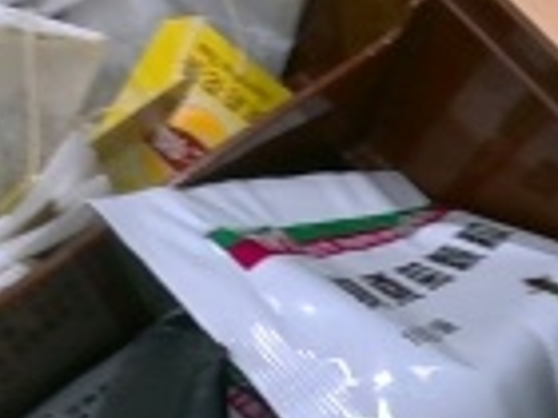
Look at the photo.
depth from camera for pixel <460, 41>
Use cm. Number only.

12.6

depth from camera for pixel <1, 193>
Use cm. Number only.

12.3

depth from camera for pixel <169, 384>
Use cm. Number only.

7.9

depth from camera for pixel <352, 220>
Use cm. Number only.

12.9

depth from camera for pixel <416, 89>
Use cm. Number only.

13.5

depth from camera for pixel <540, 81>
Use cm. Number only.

12.0

